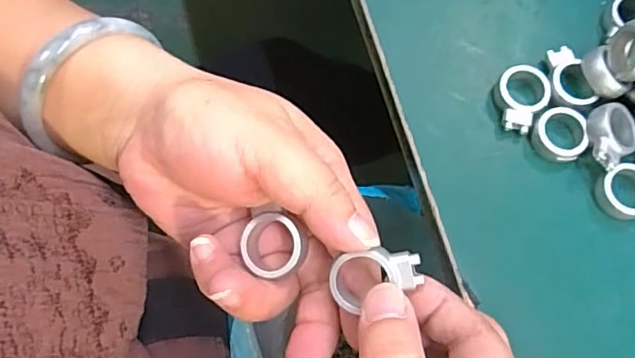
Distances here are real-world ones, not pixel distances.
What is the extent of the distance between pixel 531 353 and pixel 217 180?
0.16 m

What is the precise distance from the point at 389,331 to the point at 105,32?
0.16 metres

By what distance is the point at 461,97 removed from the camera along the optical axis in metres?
0.28

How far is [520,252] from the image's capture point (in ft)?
0.84

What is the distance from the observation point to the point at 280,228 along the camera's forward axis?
22.0 cm

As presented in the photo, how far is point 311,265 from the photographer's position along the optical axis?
0.22 metres

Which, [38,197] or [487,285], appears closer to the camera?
[38,197]

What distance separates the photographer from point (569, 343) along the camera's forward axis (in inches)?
9.53

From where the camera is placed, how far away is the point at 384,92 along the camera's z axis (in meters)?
0.29

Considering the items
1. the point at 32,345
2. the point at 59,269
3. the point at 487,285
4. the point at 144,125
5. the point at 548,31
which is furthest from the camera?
the point at 548,31

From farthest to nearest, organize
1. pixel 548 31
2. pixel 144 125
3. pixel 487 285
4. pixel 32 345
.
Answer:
pixel 548 31 → pixel 487 285 → pixel 144 125 → pixel 32 345

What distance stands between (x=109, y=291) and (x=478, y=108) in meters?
0.19

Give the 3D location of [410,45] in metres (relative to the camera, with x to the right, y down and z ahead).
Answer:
(0.049, -0.071, 0.287)

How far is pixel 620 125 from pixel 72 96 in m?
0.25

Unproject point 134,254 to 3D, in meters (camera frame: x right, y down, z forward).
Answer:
(-0.076, 0.031, 0.226)

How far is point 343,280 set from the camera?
21.4 cm

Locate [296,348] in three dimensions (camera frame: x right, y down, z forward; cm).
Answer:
(-0.8, 6.3, 20.2)

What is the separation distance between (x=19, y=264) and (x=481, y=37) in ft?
0.79

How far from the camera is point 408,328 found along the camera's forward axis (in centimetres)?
18.1

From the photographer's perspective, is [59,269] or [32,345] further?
[59,269]

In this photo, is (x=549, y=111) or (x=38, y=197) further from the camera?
(x=549, y=111)

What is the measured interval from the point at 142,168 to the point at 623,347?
22.2 centimetres

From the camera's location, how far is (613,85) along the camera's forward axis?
26.4 centimetres
